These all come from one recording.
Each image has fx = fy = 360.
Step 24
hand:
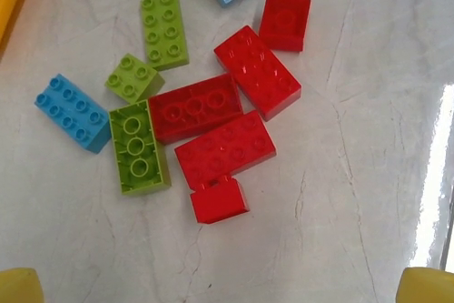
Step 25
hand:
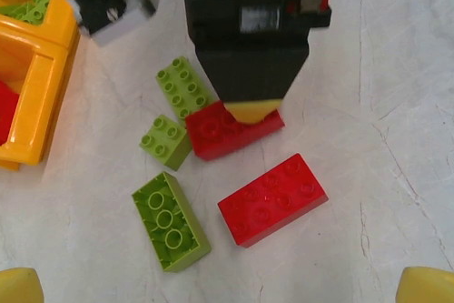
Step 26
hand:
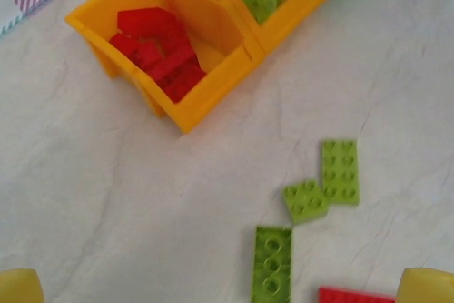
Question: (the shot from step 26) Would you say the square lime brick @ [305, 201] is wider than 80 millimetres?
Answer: nope

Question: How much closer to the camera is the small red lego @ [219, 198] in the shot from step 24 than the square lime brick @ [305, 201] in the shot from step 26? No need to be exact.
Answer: 84 millimetres

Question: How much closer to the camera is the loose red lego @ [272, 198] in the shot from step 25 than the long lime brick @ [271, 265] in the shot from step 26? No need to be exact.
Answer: 63 millimetres

